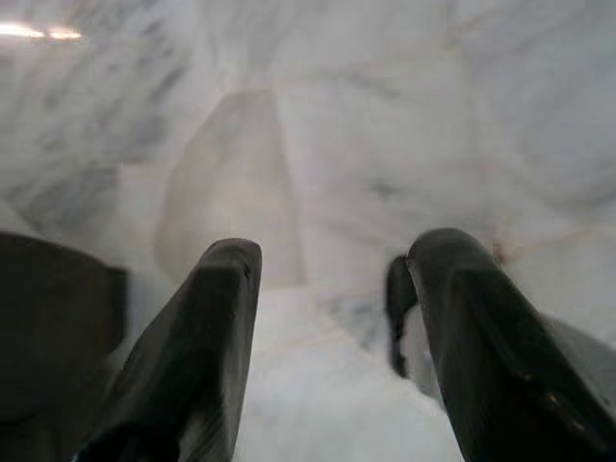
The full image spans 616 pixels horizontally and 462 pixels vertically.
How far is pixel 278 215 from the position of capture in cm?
64.7

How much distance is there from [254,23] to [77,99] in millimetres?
423

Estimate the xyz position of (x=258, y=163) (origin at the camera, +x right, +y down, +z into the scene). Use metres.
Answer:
(-0.086, -0.106, 0.659)

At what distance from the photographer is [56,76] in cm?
82.6

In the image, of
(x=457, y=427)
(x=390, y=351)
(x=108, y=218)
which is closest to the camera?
(x=457, y=427)

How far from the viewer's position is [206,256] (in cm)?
8.8

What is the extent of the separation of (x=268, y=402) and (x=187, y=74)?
580 mm

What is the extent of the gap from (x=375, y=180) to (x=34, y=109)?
745mm

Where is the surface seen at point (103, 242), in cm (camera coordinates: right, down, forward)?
(-42.6, 3.3, 80.7)

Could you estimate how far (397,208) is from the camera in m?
0.632

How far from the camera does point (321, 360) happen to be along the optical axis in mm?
629

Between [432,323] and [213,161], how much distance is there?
2.078 ft

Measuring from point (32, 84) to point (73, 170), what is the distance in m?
0.207

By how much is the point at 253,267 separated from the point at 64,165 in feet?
2.990

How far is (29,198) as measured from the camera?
84.6 centimetres

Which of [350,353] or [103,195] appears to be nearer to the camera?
[350,353]

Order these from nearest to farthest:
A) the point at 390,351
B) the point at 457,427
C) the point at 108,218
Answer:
the point at 457,427, the point at 390,351, the point at 108,218

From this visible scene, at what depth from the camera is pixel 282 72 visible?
2.180ft

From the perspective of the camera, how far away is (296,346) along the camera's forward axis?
0.631 metres

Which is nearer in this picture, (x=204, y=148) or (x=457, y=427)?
(x=457, y=427)

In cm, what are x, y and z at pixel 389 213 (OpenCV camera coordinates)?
(12.9, -2.1, 63.2)

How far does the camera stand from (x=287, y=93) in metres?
0.661
